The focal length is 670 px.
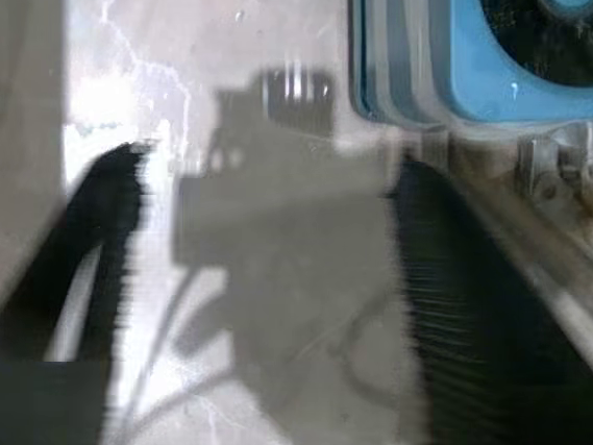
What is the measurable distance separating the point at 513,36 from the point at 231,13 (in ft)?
0.45

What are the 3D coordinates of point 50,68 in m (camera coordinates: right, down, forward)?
(-0.113, -0.071, 0.294)

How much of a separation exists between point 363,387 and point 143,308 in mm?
125

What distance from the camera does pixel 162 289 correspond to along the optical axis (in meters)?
0.33

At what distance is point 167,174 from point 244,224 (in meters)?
0.05

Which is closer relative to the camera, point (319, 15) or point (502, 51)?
point (502, 51)

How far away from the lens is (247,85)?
1.049 feet

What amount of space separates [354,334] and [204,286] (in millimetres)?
84

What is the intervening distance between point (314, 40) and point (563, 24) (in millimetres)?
130

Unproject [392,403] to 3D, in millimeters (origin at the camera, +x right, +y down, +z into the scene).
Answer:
(50, 97, 374)

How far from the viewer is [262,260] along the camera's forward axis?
0.34m

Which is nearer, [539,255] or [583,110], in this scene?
[583,110]

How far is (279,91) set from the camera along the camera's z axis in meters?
0.33

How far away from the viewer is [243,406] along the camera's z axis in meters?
0.36

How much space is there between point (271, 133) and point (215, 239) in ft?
0.19

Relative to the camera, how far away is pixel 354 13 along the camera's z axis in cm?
31.5

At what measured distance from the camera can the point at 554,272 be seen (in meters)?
0.38

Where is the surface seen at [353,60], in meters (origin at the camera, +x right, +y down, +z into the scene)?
(0.026, -0.077, 0.324)

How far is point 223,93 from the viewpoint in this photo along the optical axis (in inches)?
12.49

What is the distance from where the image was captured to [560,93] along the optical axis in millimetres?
217
